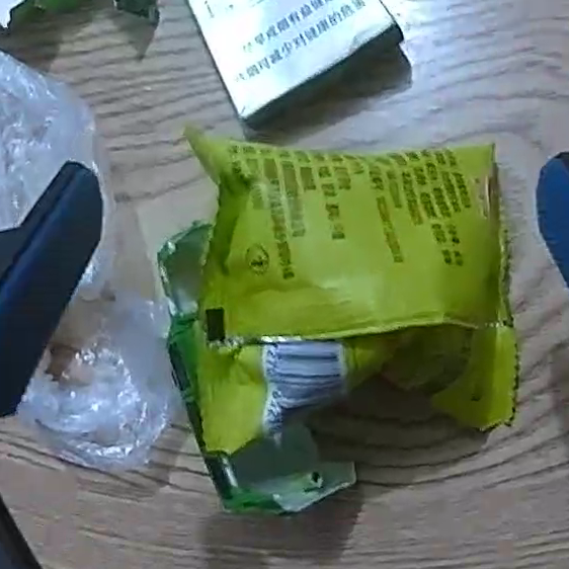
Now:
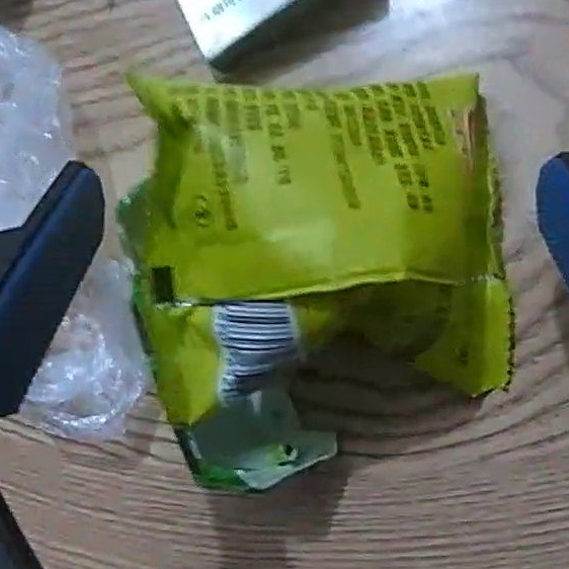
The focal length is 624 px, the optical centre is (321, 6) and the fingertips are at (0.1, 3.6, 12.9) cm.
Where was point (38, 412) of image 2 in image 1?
[59, 441]
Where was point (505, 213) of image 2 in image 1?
[513, 268]
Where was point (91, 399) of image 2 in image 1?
[116, 430]
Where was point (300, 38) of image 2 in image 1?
[327, 103]
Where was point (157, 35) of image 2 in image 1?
[188, 90]
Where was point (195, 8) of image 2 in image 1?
[231, 68]
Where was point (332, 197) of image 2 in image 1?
[379, 251]
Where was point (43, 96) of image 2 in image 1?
[75, 140]
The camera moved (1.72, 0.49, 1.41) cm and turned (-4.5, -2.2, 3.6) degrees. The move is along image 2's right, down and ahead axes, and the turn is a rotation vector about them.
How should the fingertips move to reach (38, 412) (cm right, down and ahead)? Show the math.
Same point in image 1: (59, 441)
Lens distortion: too large to triangulate
Estimated depth ≈ 14.5 cm
Right of the camera ≈ -8.6 cm
Down from the camera ≈ 12.3 cm
From the fingertips = (right, down, depth) − fingertips = (-8.6, 12.3, 14.5) − (0.1, 3.6, 12.9) = (-8.7, 8.7, 1.6) cm
Is that point where the fingertips would close? no
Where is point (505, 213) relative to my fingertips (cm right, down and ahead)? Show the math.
Same point in image 1: (513, 268)
Lens distortion: too large to triangulate
Estimated depth ≈ 14.3 cm
Right of the camera ≈ 4.5 cm
Down from the camera ≈ 5.1 cm
From the fingertips = (right, down, depth) − fingertips = (4.5, 5.1, 14.3) − (0.1, 3.6, 12.9) = (4.4, 1.5, 1.4) cm
Is that point where the fingertips would close? maybe
